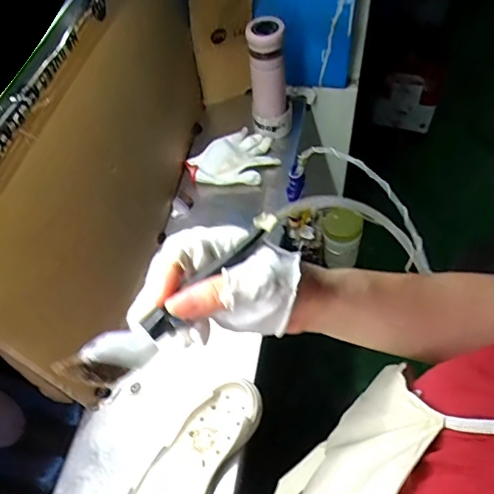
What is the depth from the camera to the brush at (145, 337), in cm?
30.2
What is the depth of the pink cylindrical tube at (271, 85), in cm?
88.3
